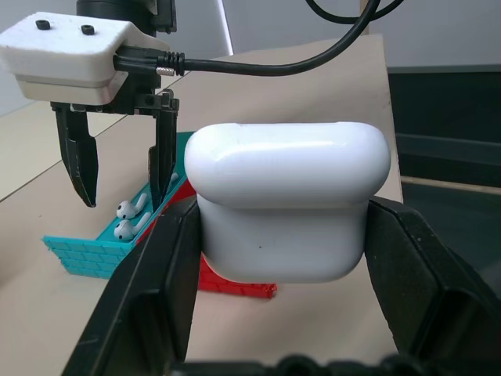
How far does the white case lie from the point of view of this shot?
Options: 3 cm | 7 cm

7 cm

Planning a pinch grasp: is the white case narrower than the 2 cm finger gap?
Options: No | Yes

No

